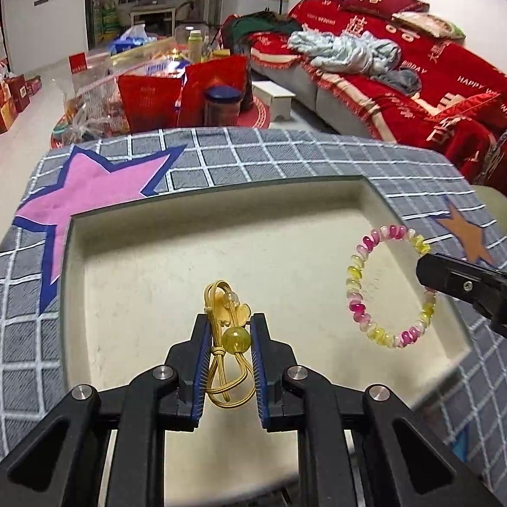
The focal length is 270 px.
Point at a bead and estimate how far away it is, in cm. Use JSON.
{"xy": [234, 339], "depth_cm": 11.8}
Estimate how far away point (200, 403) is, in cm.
7.3
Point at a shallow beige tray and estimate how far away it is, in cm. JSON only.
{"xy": [141, 263], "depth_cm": 20.3}
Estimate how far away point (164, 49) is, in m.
0.694
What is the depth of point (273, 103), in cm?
142.2
